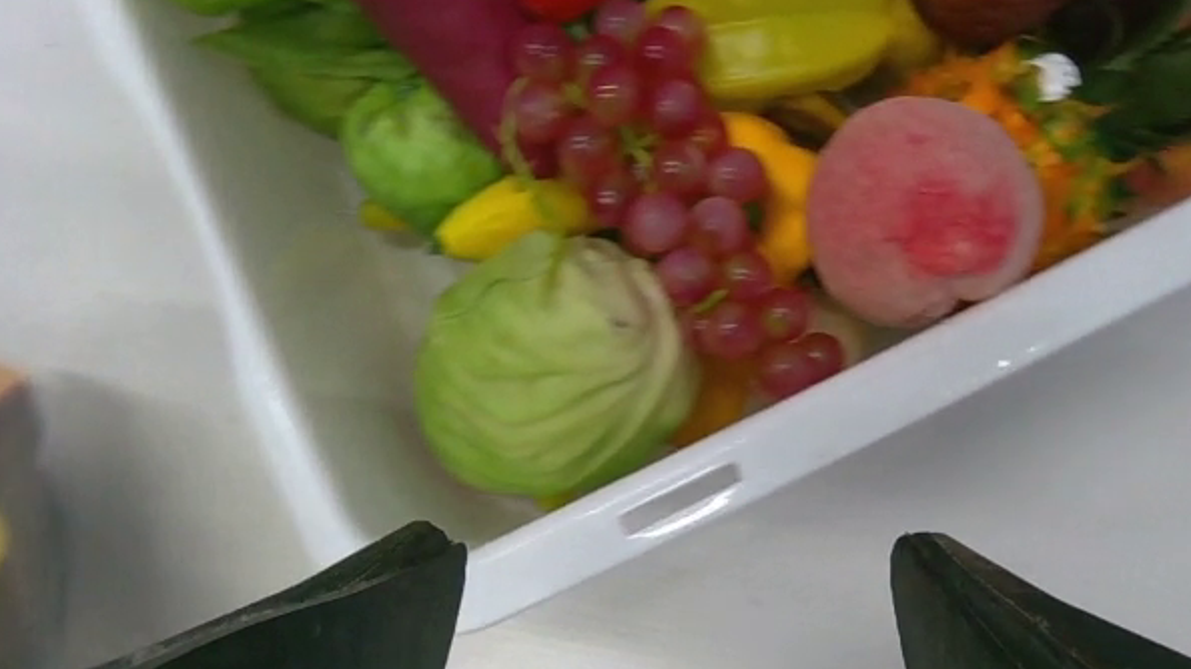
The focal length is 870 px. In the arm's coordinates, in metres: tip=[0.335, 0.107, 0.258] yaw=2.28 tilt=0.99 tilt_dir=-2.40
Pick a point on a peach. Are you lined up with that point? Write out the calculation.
Peach: pixel (923, 211)
Spot straight below the gripper: (695, 535)
Gap right in the picture ≈ 0.063 m
Gap up in the picture ≈ 0.088 m
Picture right, in the arm's axes = (cos(yaw), sin(yaw)) = (cos(2.28), sin(2.28)) = (-0.651, 0.759)
Picture up, in the arm's axes = (-sin(yaw), cos(yaw)) = (-0.759, -0.651)
Move = gap right × picture right + gap up × picture up = 0.063 × (-0.651, 0.759) + 0.088 × (-0.759, -0.651) = (-0.108, -0.009) m
Goal = tip + move = (0.335, 0.107) + (-0.108, -0.009) = (0.227, 0.098) m
Distance to move = √((-0.108)² + (-0.009)²) = 0.108 m
Lined up (within 0.02 m)? 0.108 ≥ 0.02, so no
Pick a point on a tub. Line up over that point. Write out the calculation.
Tub: pixel (1047, 305)
Spot straight below the gripper: (695, 535)
Gap right in the picture ≈ 0.105 m
Gap up in the picture ≈ 0.068 m
Picture right, in the arm's axes = (cos(yaw), sin(yaw)) = (cos(2.28), sin(2.28)) = (-0.651, 0.759)
Picture up, in the arm's axes = (-sin(yaw), cos(yaw)) = (-0.759, -0.651)
Move = gap right × picture right + gap up × picture up = 0.105 × (-0.651, 0.759) + 0.068 × (-0.759, -0.651) = (-0.120, 0.035) m
Goal = tip + move = (0.335, 0.107) + (-0.120, 0.035) = (0.215, 0.142) m
Distance to move = √((-0.120)² + 0.035²) = 0.125 m
Lined up to begin with (within 0.02 m)? 0.125 ≥ 0.02, so no
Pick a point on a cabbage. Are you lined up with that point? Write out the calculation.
Cabbage: pixel (546, 365)
Spot straight below the gripper: (695, 535)
Gap right in the picture ≈ -0.046 m
Gap up in the picture ≈ 0.051 m
Picture right, in the arm's axes = (cos(yaw), sin(yaw)) = (cos(2.28), sin(2.28)) = (-0.651, 0.759)
Picture up, in the arm's axes = (-sin(yaw), cos(yaw)) = (-0.759, -0.651)
Move = gap right × picture right + gap up × picture up = -0.046 × (-0.651, 0.759) + 0.051 × (-0.759, -0.651) = (-0.009, -0.068) m
Goal = tip + move = (0.335, 0.107) + (-0.009, -0.068) = (0.326, 0.039) m
Distance to move = √((-0.009)² + (-0.068)²) = 0.069 m
Lined up (within 0.02 m)? 0.069 ≥ 0.02, so no
